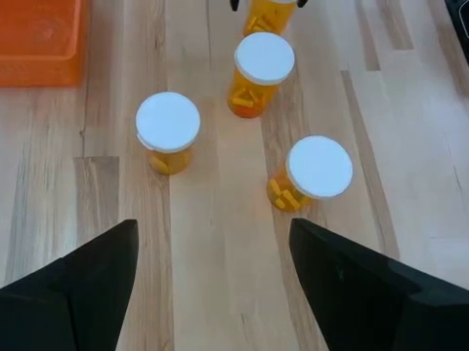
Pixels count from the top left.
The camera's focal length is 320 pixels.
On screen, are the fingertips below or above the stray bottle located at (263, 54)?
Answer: below
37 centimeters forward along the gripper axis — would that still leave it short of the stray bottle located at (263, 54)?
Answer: nope
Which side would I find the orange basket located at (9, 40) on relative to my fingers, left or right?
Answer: left
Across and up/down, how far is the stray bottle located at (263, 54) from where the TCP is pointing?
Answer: right 4.6 centimeters / up 6.3 centimeters
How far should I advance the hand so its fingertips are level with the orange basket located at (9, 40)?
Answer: approx. 24.0 centimeters
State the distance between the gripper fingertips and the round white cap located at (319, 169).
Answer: approx. 13.4 centimeters
